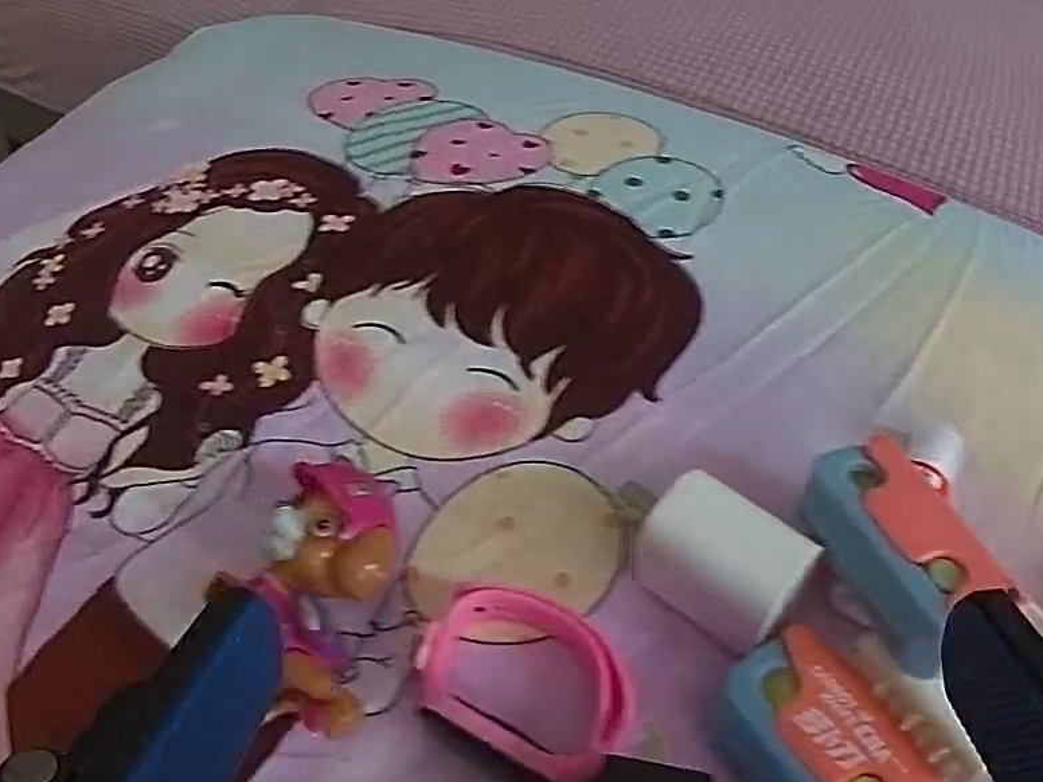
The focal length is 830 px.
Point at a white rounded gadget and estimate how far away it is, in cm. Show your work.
Location: (718, 559)
Opposite edges: (651, 510), (786, 607)
Apparent size = sqrt((786 - 651)^2 + (607 - 510)^2) = 166 px
True size ≈ 4.3 cm
Distance = focal length * true size / apparent size = 830 * 4.3 / 166 = 21.5 cm
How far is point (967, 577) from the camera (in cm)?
19.4
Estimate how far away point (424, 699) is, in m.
0.194
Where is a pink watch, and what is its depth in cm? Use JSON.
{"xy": [569, 771], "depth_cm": 18.3}
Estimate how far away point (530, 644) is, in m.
0.224
